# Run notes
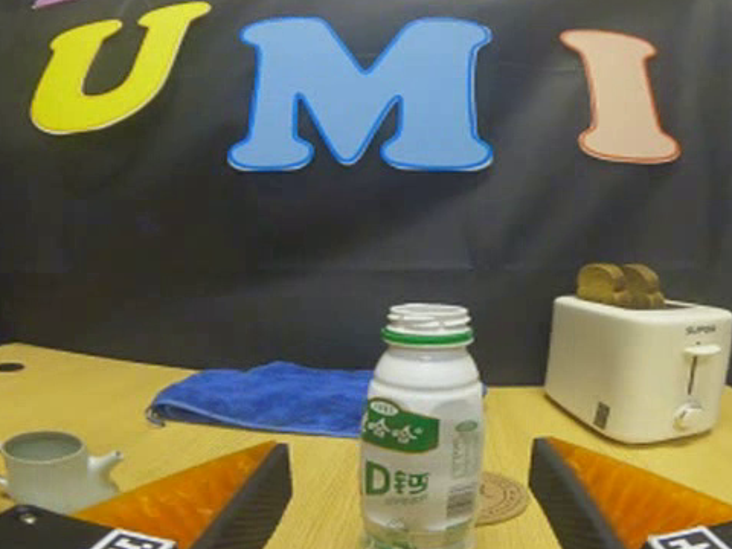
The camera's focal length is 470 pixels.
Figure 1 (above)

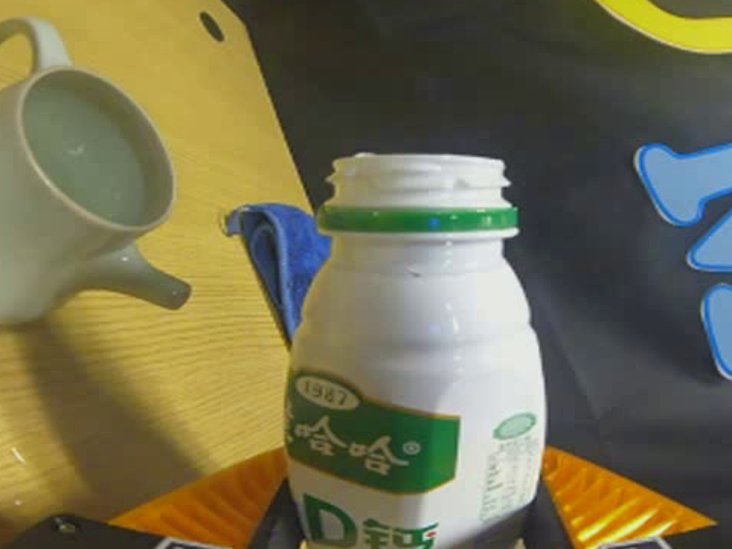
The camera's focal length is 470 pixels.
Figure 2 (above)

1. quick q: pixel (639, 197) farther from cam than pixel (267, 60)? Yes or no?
no
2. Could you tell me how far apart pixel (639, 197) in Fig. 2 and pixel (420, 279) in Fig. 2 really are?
46.4 cm
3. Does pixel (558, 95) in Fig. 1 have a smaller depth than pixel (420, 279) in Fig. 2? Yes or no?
no
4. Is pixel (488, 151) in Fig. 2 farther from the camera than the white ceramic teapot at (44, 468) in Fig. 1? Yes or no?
yes
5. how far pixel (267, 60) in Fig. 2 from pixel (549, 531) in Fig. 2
61.1 cm
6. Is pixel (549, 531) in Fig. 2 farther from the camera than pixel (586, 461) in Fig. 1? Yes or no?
no
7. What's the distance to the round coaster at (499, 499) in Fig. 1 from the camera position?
29.7 cm
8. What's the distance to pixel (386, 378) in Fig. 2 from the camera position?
8.4 cm
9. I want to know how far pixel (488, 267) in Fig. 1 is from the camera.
58.6 cm
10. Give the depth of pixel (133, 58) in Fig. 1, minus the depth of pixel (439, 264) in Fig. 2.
51.4 cm
